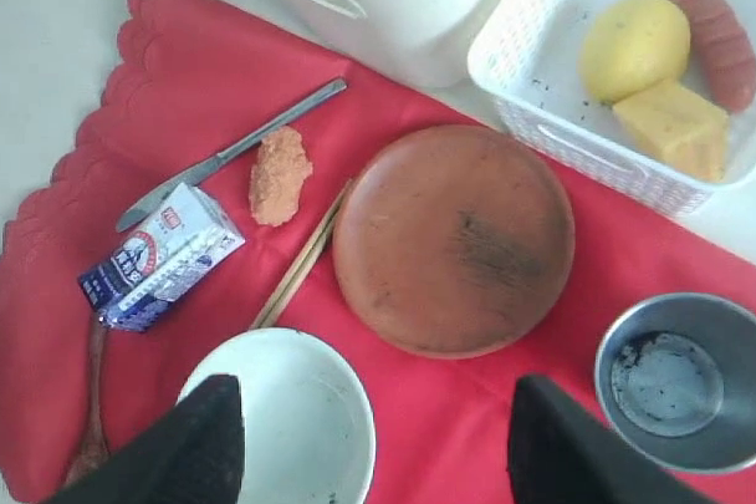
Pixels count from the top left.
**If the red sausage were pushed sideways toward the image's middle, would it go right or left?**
Left.

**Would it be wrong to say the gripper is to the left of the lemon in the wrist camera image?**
No.

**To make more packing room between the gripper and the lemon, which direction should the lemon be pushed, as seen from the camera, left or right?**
Right.

